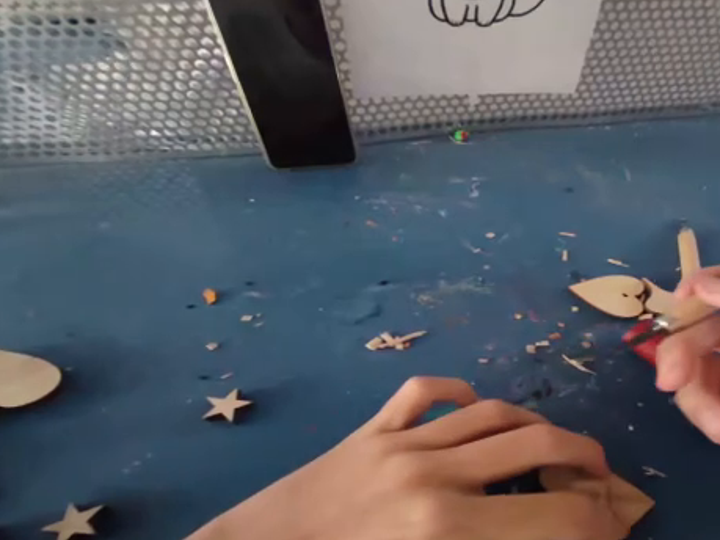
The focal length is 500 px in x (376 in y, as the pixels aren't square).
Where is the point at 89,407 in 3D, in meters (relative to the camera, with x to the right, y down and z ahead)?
(-0.133, 0.095, 0.292)

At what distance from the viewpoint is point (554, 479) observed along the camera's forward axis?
0.197m

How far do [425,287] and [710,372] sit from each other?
0.188 metres

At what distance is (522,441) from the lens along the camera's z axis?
16.9 centimetres

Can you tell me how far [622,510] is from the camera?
0.584ft

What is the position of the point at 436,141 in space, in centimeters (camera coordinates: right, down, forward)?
(7.8, -16.7, 49.9)

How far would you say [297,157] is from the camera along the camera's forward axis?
45.1 cm

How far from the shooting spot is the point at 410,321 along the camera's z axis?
30.5 centimetres

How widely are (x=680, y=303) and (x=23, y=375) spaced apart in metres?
0.320

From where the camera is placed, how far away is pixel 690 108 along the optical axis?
49.4 cm

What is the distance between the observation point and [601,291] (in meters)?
0.297

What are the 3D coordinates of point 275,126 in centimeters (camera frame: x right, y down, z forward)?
(-6.1, -15.1, 43.7)

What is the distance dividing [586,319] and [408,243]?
14.7 centimetres

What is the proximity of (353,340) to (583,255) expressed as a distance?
0.176m

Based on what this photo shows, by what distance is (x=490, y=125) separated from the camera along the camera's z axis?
497 millimetres

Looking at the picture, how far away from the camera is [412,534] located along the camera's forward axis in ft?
0.494
